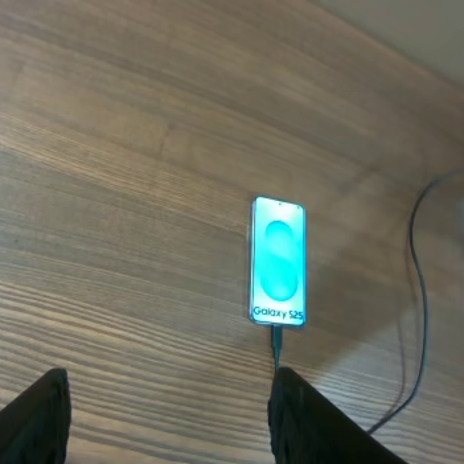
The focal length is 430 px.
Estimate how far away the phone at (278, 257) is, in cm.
49.9
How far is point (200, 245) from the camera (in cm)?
46.3
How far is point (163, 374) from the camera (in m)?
0.417
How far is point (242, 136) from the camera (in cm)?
51.7
